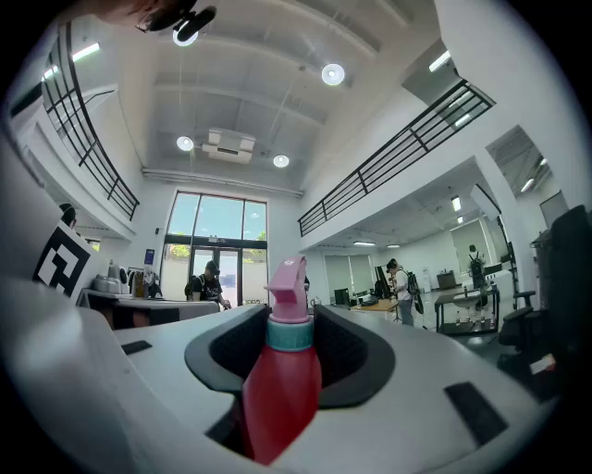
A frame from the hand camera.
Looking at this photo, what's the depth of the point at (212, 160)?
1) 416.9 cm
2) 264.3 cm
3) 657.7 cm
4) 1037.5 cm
1

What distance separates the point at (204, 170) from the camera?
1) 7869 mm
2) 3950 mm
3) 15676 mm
2

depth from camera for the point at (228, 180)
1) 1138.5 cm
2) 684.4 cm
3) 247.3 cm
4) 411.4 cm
4

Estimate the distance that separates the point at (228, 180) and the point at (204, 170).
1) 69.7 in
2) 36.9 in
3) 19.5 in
2

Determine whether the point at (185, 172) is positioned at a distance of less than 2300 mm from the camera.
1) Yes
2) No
2

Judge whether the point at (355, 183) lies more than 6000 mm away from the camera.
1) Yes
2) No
2

